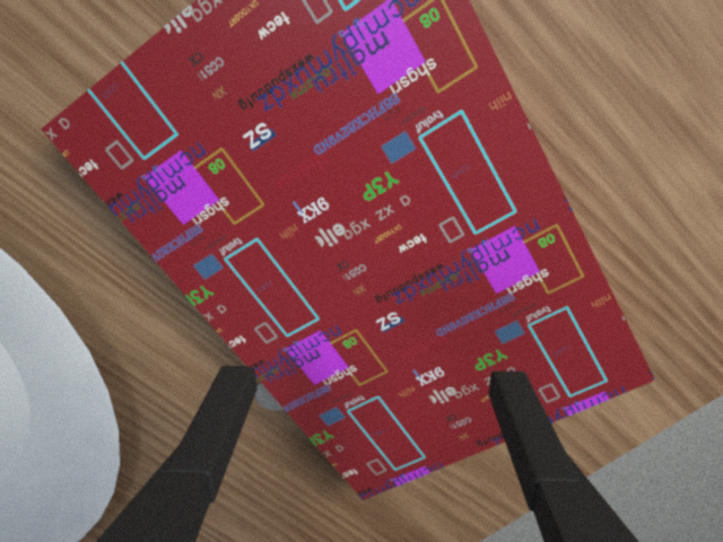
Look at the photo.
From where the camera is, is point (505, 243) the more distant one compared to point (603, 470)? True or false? false
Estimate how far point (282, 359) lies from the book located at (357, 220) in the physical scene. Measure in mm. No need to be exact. approximately 70 millimeters
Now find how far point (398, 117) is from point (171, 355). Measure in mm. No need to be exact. approximately 158 millimeters
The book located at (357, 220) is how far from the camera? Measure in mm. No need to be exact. approximately 180 millimeters
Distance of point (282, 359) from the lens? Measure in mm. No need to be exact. approximately 207 millimeters
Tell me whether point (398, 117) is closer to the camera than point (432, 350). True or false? true
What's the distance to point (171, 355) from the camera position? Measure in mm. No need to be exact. approximately 238 millimeters
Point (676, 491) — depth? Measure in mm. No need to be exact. approximately 1308 millimeters
